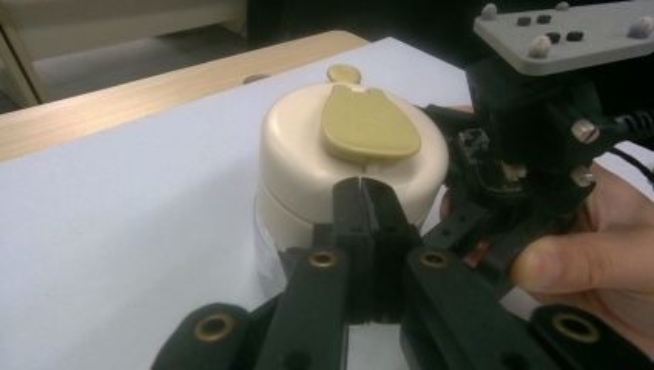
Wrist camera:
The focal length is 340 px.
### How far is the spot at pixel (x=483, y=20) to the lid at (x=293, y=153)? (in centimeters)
9.6cm.

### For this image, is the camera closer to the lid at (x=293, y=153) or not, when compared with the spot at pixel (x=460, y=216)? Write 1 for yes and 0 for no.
1

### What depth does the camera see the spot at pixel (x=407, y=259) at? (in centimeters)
7.1cm.

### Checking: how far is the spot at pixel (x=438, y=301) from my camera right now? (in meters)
0.059m.

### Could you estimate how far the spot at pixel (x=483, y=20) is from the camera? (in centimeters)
13.1cm.

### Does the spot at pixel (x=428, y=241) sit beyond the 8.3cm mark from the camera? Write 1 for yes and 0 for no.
1

